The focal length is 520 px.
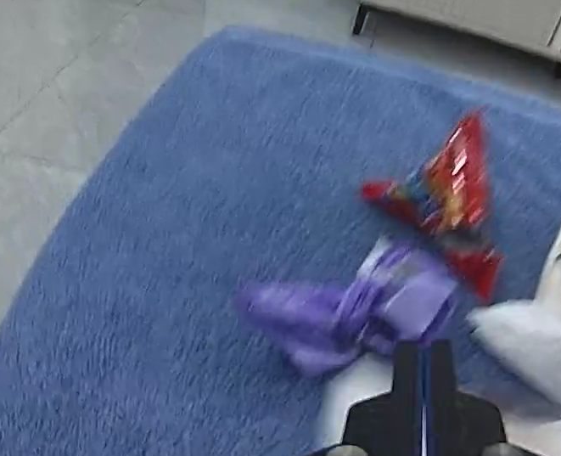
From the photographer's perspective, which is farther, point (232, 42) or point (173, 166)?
point (232, 42)

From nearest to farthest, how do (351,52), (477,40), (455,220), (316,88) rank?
(455,220)
(316,88)
(351,52)
(477,40)

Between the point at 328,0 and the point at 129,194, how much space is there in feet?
5.55

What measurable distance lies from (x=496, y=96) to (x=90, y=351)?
390mm

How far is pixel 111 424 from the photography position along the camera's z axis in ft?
0.67

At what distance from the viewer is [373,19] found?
1.69 meters

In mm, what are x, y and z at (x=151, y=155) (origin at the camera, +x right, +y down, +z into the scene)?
(-83, -44, 323)

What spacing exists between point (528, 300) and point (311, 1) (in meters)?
1.70

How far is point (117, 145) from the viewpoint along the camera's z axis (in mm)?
326

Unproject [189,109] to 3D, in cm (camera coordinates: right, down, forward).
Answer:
(-6.7, -8.1, 36.0)

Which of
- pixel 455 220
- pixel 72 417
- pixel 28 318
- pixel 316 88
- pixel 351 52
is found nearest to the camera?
pixel 72 417

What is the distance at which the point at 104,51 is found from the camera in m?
1.35

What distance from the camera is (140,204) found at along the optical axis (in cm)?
29.3

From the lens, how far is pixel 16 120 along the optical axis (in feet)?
3.63

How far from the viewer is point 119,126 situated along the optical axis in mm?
1123

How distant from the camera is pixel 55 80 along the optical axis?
1.24m

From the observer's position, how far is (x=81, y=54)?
1.34 m

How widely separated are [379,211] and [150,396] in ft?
0.56

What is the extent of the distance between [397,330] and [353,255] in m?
0.07

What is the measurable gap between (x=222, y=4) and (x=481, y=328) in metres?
1.64

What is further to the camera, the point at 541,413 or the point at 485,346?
the point at 485,346

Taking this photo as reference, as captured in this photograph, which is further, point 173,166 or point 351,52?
point 351,52

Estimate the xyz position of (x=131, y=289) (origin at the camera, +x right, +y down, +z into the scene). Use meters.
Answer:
(-0.076, 0.030, 0.253)
